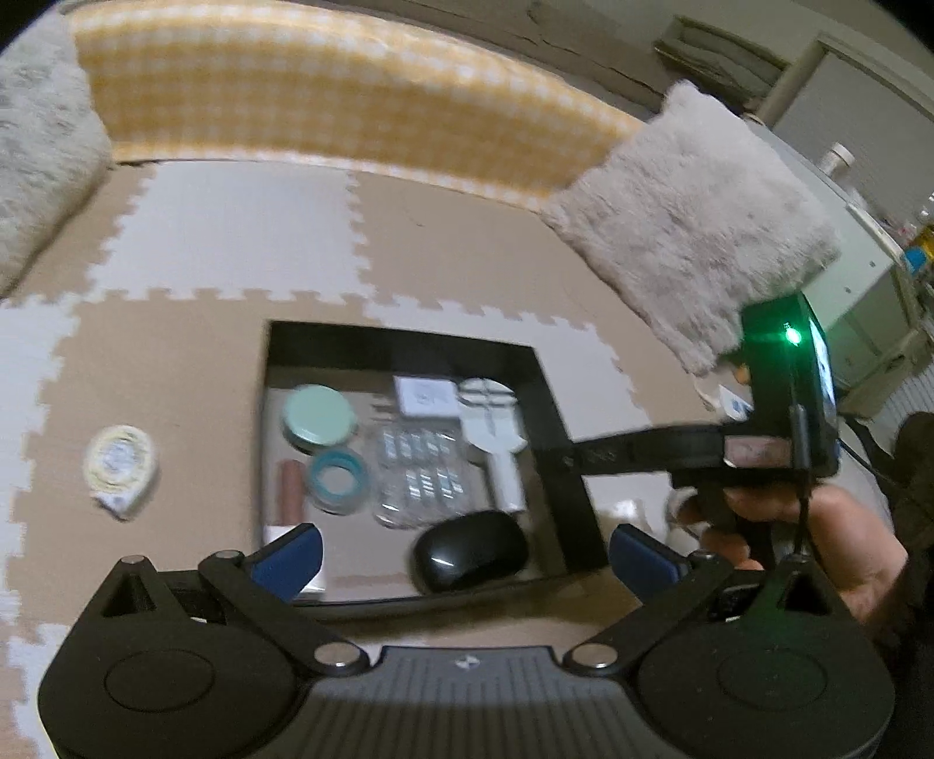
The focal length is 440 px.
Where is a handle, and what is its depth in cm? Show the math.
Position in the image: (504, 473)
Edge pixels: (501, 452), (512, 512)
Size in pixels = √((512 - 501)² + (512 - 452)²) = 61 px
Actual size ≈ 4.4 cm
Depth = focal length × actual size / size in pixels = 440 × 4.4 / 61 = 31.7 cm
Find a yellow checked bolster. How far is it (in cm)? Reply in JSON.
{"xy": [355, 85], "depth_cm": 40.0}
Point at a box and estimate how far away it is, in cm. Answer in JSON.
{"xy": [368, 581], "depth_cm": 25.0}
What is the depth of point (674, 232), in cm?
50.3
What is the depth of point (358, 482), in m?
0.28
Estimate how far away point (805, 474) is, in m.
0.13
